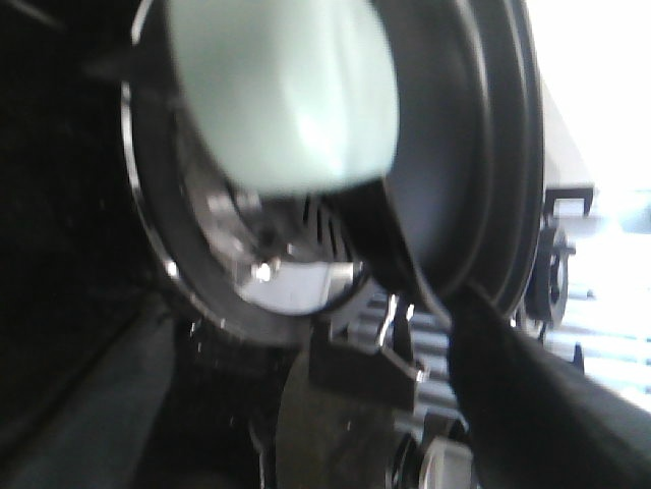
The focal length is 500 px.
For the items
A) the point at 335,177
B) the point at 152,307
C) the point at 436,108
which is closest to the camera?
the point at 335,177

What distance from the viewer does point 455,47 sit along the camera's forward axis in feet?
0.76

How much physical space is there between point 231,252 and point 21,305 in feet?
0.22

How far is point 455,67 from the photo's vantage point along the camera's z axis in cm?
23.3

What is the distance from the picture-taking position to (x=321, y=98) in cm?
6.2

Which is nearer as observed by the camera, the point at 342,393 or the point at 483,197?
the point at 342,393

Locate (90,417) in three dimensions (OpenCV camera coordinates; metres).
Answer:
(-0.036, 0.030, 0.077)

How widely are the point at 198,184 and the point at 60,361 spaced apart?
9.8 centimetres

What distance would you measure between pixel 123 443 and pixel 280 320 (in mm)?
122

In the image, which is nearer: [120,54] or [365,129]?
[365,129]

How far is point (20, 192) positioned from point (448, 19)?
0.18 metres

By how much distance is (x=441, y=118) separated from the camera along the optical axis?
0.23 meters

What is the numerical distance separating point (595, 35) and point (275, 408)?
56.5cm

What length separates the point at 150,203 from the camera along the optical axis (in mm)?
157

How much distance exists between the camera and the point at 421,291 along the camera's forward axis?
14.1 centimetres

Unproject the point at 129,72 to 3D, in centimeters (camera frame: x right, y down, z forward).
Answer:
(-5.2, -4.0, 13.3)

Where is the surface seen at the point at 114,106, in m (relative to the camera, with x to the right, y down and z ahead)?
(-0.067, -0.037, 0.159)

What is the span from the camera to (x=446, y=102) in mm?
231

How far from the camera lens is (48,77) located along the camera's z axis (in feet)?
0.47

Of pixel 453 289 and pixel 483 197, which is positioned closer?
pixel 453 289

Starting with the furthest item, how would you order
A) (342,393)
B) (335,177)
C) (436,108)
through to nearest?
(436,108) → (342,393) → (335,177)

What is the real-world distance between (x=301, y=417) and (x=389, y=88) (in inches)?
7.56

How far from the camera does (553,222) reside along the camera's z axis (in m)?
0.56
